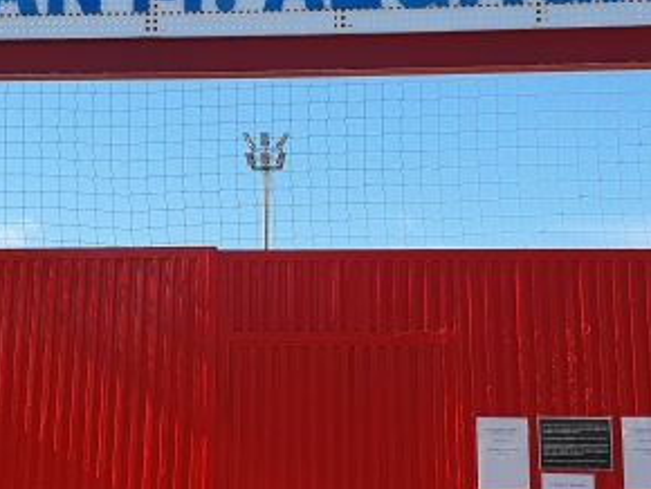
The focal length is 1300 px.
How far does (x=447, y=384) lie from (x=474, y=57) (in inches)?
74.5

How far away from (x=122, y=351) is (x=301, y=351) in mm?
944

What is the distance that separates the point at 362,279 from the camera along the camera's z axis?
22.2 ft

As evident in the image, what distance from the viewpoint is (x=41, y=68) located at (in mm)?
7445

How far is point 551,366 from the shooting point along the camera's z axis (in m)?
6.69

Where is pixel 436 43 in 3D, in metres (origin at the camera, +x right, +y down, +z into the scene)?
(0.63, -1.14, 7.35)

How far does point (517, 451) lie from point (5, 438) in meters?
2.62

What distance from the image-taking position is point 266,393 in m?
6.69

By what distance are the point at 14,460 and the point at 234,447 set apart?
3.79 ft

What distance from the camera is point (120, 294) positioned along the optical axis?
6.86 metres

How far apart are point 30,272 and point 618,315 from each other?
10.1 ft

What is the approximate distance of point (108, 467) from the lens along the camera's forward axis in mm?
6697

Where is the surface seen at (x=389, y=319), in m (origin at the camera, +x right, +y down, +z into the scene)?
(0.33, 0.38, 6.75)

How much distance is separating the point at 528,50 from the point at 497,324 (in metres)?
1.63

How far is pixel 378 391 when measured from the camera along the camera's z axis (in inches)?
263

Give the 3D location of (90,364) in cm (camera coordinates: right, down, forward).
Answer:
(-123, 63, 680)

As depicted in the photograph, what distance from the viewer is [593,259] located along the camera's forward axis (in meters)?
6.78

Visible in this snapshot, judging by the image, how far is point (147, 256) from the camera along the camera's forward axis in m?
6.88
